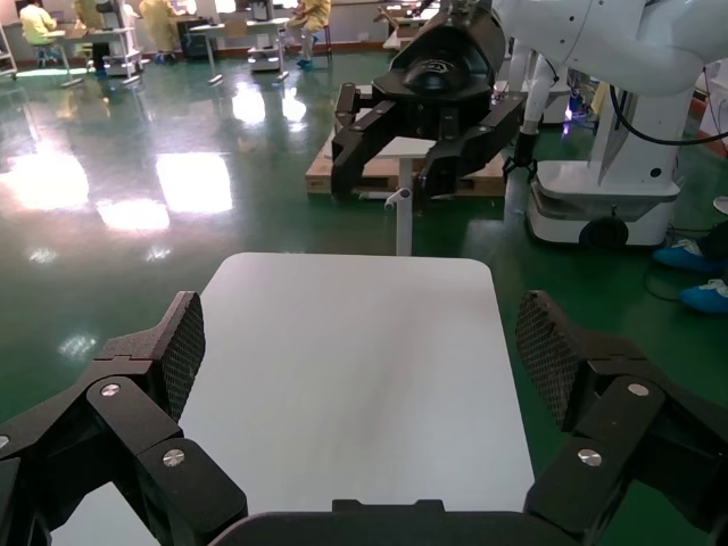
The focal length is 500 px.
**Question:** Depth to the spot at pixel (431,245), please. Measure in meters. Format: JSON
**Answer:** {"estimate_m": 2.28}

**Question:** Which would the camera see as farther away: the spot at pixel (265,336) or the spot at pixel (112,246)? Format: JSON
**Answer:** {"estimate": "spot at pixel (112,246)"}

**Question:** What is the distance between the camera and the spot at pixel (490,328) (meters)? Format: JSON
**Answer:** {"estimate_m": 0.87}

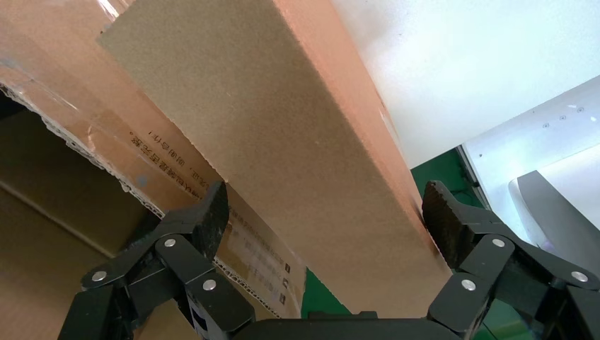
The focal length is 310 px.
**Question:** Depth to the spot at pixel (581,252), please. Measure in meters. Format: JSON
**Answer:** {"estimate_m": 0.59}

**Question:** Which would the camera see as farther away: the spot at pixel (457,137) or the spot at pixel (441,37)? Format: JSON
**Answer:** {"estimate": "spot at pixel (457,137)"}

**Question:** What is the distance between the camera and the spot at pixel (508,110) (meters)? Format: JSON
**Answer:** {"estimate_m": 0.38}

